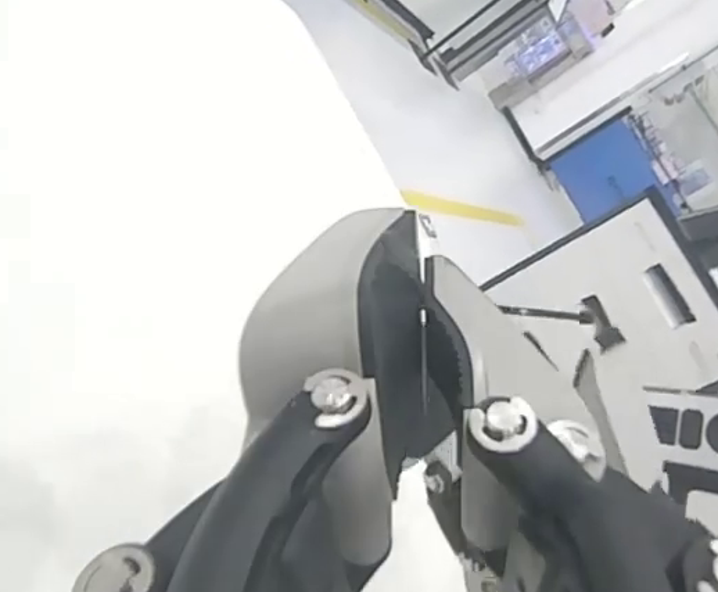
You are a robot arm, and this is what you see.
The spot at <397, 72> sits 290.2 centimeters from the camera.
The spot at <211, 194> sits 39.4 centimeters from the camera.
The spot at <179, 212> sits 36.3 centimeters from the camera.
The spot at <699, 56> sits 333.4 centimeters from the camera.
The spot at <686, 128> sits 482.2 centimeters from the camera.
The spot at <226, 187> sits 41.2 centimeters from the camera.
